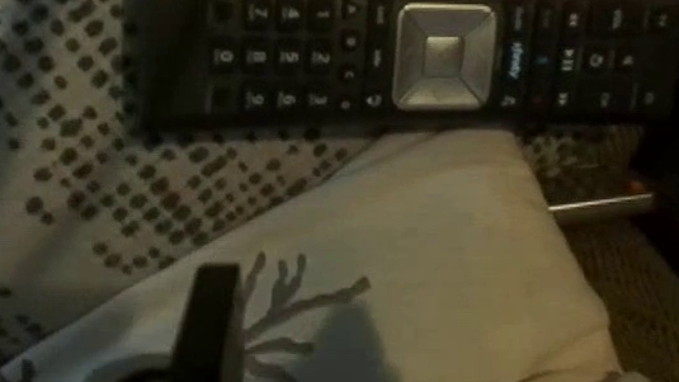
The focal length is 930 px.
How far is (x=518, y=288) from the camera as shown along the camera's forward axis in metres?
0.312

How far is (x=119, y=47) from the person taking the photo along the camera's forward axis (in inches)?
11.35

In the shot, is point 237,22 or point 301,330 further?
point 301,330

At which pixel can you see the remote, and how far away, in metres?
(443,55), 0.294 metres

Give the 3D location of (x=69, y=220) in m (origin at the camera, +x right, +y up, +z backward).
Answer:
(-0.089, -0.010, -0.304)

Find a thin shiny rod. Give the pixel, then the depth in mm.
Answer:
(602, 206), 486 mm

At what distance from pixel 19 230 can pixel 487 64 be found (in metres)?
0.161

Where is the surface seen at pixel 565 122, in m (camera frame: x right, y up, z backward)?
(0.076, 0.023, -0.314)

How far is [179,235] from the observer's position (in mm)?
320

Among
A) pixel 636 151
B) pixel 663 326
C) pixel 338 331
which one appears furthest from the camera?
pixel 636 151

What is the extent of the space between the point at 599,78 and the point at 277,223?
119mm

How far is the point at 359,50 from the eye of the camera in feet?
0.941

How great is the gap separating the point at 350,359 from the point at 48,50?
0.136 meters

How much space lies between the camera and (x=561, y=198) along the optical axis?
0.484 m

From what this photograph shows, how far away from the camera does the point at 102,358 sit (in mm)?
314

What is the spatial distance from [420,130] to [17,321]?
153 mm

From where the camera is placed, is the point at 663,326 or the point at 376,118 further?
the point at 663,326

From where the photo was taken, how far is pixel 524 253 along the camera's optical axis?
0.317 metres

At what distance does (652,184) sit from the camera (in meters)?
0.506
